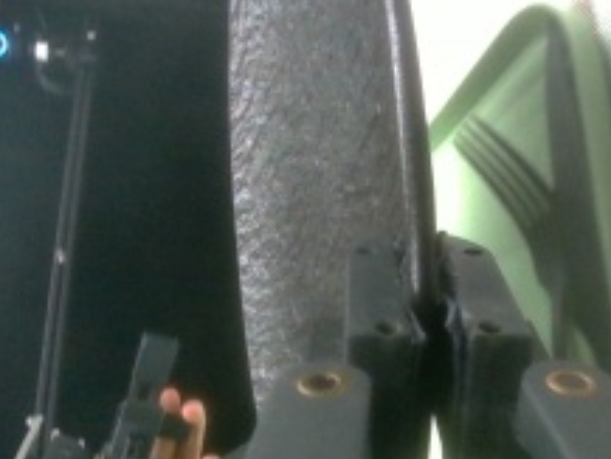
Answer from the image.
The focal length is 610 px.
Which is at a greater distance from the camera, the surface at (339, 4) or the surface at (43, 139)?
The surface at (43, 139).

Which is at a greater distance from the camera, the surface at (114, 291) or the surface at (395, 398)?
The surface at (114, 291).

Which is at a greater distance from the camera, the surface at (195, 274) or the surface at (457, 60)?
The surface at (195, 274).

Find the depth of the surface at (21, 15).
It's about 1.55 m away.

